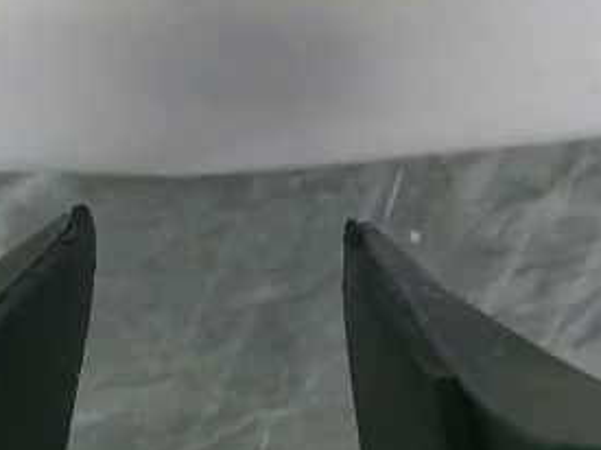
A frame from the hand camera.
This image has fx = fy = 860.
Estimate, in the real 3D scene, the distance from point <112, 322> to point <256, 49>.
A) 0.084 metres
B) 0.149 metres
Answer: A)
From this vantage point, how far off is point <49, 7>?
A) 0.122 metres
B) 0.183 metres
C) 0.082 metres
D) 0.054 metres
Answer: B)
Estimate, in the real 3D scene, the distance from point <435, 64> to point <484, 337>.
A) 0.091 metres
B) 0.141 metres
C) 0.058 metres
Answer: B)
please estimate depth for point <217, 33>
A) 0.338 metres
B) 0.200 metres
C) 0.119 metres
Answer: B)
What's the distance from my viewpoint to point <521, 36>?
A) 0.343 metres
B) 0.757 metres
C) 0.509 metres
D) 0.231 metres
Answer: D)
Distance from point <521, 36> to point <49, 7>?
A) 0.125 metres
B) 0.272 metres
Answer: A)
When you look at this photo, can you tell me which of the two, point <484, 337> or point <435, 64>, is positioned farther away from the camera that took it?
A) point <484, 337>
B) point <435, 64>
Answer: B)
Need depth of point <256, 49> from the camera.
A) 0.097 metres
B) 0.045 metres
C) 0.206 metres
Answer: C)
